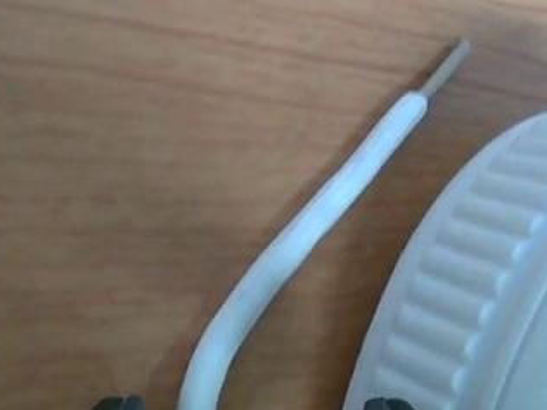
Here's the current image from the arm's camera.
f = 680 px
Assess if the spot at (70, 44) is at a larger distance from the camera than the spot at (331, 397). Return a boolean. False
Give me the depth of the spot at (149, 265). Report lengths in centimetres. 10.2 cm.
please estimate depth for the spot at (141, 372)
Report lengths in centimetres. 10.1 cm.
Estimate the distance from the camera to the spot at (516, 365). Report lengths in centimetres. 9.3 cm.
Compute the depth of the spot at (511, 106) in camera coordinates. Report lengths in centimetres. 14.5 cm.
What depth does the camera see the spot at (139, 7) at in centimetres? 10.3 cm.
